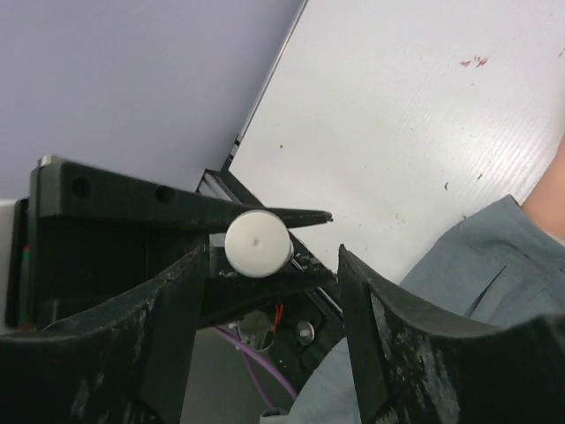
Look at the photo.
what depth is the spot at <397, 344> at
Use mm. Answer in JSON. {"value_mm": 74}
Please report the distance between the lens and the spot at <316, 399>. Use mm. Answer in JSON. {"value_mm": 338}
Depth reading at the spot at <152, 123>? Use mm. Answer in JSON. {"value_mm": 573}
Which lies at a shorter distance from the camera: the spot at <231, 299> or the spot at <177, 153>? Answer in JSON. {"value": "spot at <231, 299>"}
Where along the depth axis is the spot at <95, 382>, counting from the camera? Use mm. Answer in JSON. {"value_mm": 63}
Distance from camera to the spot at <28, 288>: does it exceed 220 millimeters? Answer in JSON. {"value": false}
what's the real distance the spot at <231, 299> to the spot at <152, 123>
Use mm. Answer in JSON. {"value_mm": 503}
